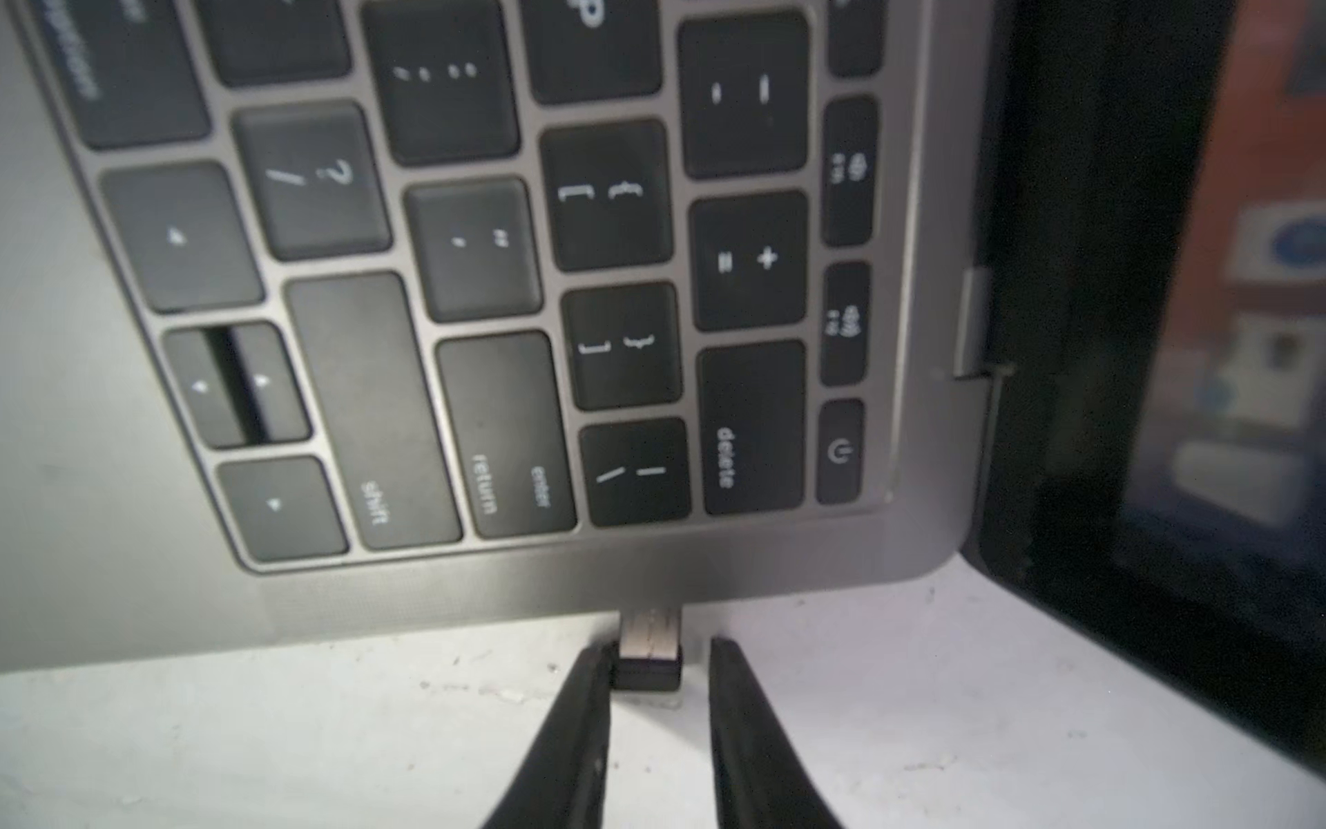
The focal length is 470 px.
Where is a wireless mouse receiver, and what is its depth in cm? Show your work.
Position in the image: (648, 658)
Opposite edges: (618, 651), (681, 651)
Span in the image = 681 - 618 = 63 px
True span ≈ 1.3 cm
Distance = focal length × true span / span in the image = 470 × 1.3 / 63 = 9.7 cm
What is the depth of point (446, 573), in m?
0.08
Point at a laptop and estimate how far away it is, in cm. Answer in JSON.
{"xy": [445, 604], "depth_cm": 8.6}
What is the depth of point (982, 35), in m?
0.06
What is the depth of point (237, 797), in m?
0.10
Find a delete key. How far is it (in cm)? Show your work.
Position in the image: (753, 422)
Opposite edges: (751, 344), (757, 511)
Span in the image = √((757 - 751)² + (511 - 344)²) = 167 px
True span ≈ 2.8 cm
Distance = focal length × true span / span in the image = 470 × 2.8 / 167 = 7.9 cm
